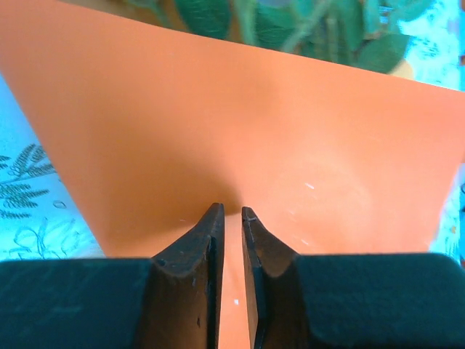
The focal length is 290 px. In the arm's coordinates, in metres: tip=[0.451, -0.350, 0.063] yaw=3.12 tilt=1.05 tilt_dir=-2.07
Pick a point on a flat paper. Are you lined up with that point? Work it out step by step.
Flat paper: pixel (254, 138)
Going straight down, the gripper lands at: (187, 204)
Error right in the picture ~ 0.017 m
Error up in the picture ~ 0.039 m
Picture right, in the arm's axes = (cos(yaw), sin(yaw)) = (cos(3.12), sin(3.12)) = (-1.000, 0.022)
Picture up, in the arm's axes = (-sin(yaw), cos(yaw)) = (-0.022, -1.000)
Move = error right * picture right + error up * picture up = 0.017 * (-1.000, 0.022) + 0.039 * (-0.022, -1.000) = (-0.018, -0.039) m
Goal = tip + move = (0.451, -0.350) + (-0.018, -0.039) = (0.433, -0.389) m
Length of the move = sqrt((-0.018)**2 + (-0.039)**2) = 0.043 m
Lined up (within 0.02 m)? 0.043 >= 0.02, so no
